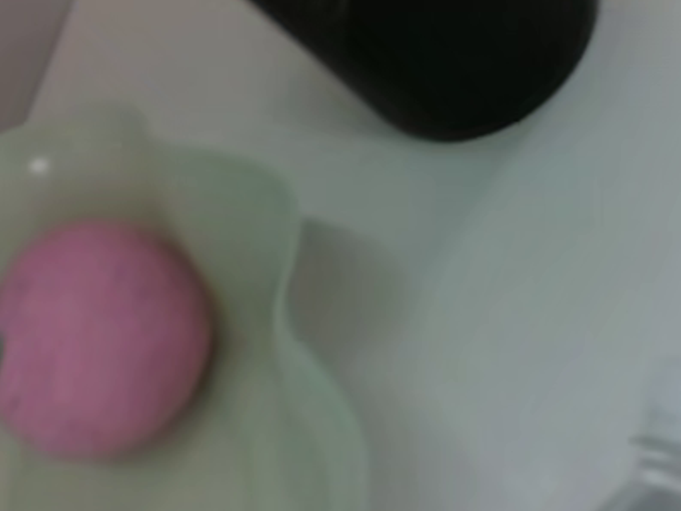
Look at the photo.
Measured in 3D, the distance from pixel <644, 55> to pixel <203, 108> is 0.146 m.
Between pixel <71, 319> and pixel <203, 108>, the object deeper in the scene is pixel <203, 108>.
The camera is separated from pixel <625, 395> by 0.253 m.
